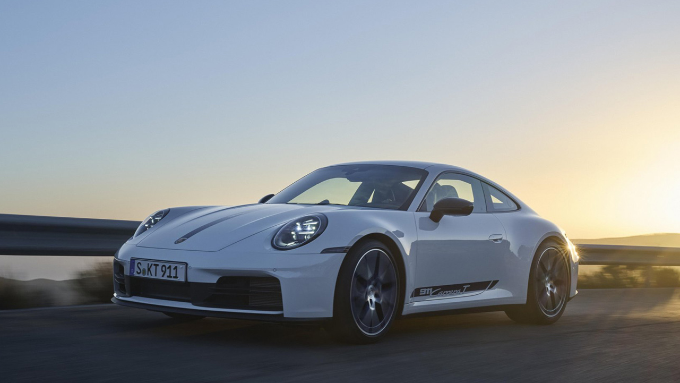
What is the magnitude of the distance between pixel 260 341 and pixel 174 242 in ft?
2.94

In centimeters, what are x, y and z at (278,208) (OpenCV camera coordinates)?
(-46, 13, 599)

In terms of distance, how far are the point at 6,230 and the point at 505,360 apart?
171 inches

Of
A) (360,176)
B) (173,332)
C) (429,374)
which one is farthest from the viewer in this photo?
(360,176)

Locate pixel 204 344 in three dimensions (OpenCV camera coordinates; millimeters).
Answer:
(-864, 976, 5113)

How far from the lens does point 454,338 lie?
5.92 m

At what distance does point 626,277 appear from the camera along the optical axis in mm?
13783

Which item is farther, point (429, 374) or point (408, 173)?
point (408, 173)

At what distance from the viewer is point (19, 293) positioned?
706cm

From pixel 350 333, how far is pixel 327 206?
1.13 metres

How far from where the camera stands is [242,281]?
16.6 feet

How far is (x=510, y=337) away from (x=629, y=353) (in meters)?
0.97

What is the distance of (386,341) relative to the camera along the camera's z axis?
560cm

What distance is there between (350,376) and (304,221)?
1355 millimetres

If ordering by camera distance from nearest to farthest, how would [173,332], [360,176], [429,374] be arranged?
[429,374] < [173,332] < [360,176]

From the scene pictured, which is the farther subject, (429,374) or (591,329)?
(591,329)

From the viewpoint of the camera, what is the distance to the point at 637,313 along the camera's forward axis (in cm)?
817

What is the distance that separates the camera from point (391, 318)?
557cm

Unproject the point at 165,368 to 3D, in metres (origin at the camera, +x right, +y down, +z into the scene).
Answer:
(-0.92, 0.94, 4.23)

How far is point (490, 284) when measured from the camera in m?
6.57

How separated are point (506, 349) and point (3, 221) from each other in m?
4.26

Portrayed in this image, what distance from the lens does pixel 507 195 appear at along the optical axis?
24.0 ft

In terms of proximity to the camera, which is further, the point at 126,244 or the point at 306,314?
the point at 126,244
